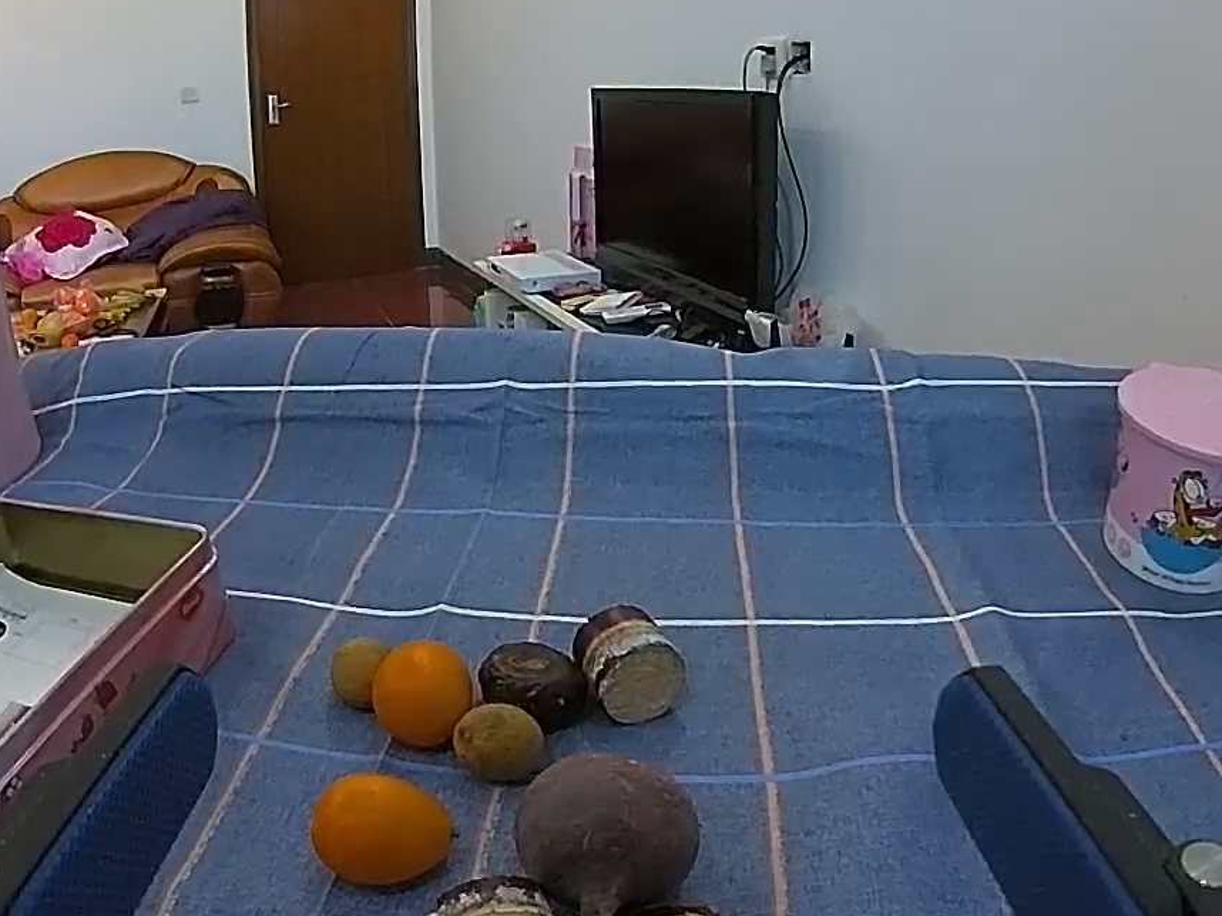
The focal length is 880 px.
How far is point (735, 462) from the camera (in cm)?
46.8
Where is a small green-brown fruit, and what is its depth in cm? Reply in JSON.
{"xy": [502, 742], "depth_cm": 26.7}
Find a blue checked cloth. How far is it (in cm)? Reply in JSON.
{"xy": [848, 462], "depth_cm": 45.8}
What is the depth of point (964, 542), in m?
0.404
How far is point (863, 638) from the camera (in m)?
0.338
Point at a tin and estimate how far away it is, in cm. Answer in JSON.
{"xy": [93, 543], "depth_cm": 35.9}
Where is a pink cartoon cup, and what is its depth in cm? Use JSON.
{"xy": [1197, 479], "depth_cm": 32.6}
